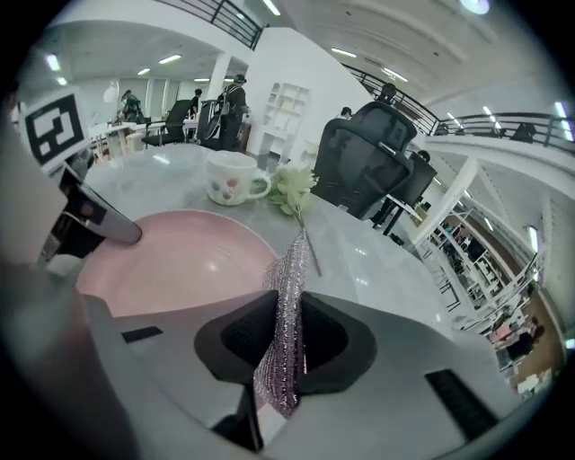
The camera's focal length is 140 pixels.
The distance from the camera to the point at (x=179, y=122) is 52 in.
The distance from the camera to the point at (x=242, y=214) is 10 in.
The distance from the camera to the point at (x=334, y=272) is 9 in.
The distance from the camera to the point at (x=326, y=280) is 8 in.
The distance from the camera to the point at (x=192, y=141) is 102 in.
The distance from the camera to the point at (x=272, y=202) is 12 in.
